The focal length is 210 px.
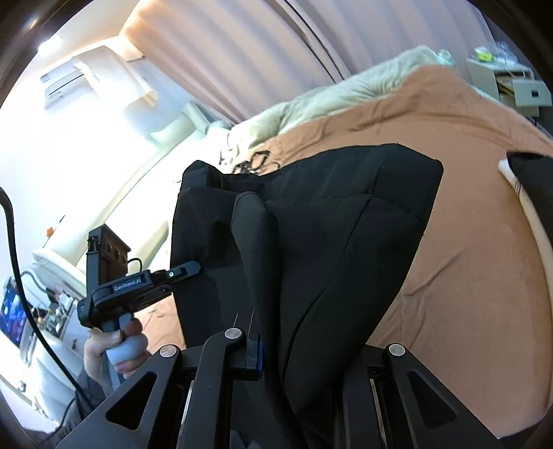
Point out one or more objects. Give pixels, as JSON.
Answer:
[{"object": "black garment", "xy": [328, 242]}]

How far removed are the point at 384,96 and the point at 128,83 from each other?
178.9 cm

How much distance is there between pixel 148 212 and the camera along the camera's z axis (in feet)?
3.901

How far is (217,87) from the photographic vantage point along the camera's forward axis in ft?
4.774

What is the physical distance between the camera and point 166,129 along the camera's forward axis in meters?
1.431

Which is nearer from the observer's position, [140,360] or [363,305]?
[363,305]

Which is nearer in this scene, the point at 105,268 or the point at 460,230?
the point at 105,268

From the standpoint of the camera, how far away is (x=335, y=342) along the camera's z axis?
6.8 cm

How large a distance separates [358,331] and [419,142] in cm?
58.8

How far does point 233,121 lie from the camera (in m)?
1.710

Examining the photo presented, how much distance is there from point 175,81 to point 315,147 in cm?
168.9

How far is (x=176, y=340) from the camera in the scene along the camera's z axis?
50.4 centimetres

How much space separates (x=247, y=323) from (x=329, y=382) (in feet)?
0.151

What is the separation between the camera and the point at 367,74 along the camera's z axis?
0.780m

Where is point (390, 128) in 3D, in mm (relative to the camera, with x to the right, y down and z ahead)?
(366, -356, 567)

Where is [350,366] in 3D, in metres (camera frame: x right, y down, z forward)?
(0.026, 0.047, 0.064)

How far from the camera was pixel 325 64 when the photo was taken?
112.6 centimetres

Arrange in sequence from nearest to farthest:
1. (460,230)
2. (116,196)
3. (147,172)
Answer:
(460,230) < (116,196) < (147,172)
